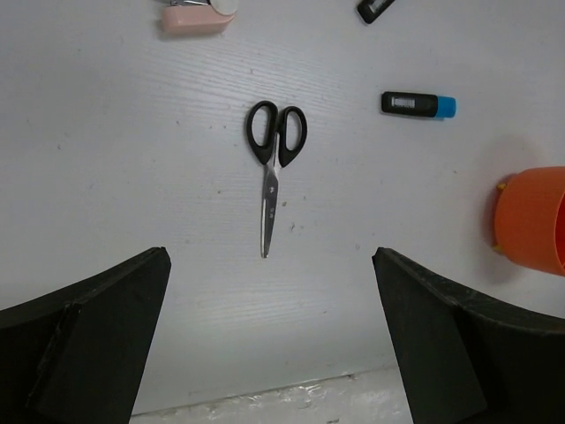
Measured side to side, is the blue-capped marker larger than 1 cm?
yes
What distance is the blue-capped marker from the camera at (centimetres)?
about 40.5 cm
How much distance separates the camera from the pink-white eraser (centimetres)?
about 28.8 cm
